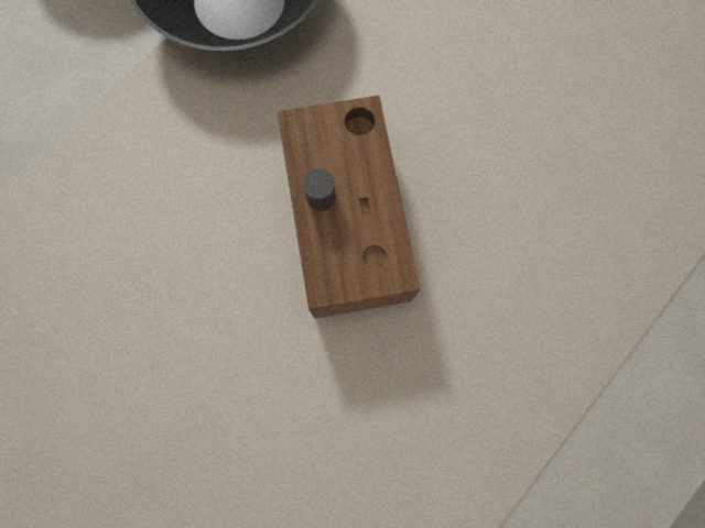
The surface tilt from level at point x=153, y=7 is 51 degrees.
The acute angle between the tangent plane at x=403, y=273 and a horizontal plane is 0 degrees.
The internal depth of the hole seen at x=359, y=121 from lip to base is 13 millimetres.
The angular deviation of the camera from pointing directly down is 12 degrees.
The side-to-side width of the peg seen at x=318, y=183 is 18 millimetres.
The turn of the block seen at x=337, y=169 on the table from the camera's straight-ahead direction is 11 degrees.
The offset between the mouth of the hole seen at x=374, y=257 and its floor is 4 millimetres.
